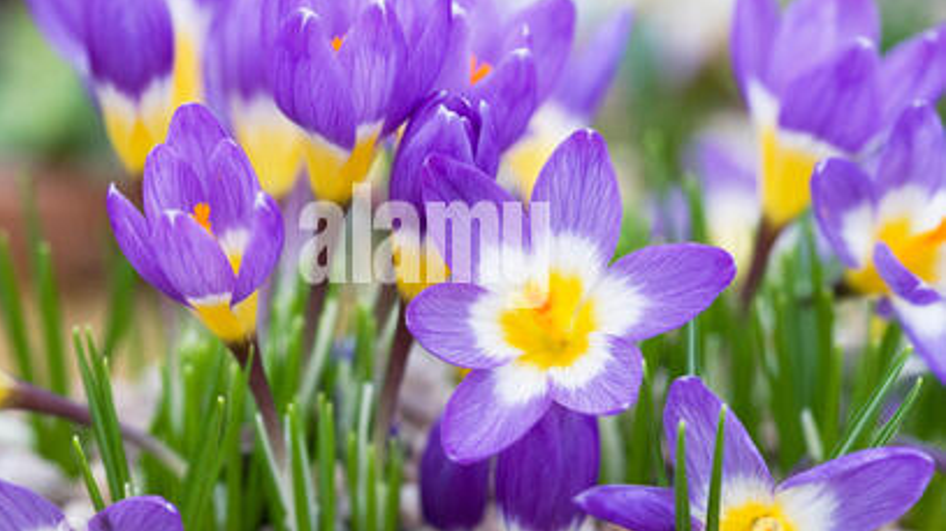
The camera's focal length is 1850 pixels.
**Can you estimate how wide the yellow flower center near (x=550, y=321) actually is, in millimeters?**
14 millimeters or so.

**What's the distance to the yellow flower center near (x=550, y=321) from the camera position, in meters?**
0.260 meters from the camera.

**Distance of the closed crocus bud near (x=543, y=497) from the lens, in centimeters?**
Depth: 26.9 centimeters.

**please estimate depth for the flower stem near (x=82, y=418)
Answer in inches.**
11.1 inches or so.

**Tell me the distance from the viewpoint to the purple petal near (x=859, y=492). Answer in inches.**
About 9.7 inches.

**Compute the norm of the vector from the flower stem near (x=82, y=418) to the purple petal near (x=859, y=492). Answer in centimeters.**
Roughly 11.5 centimeters in a straight line.

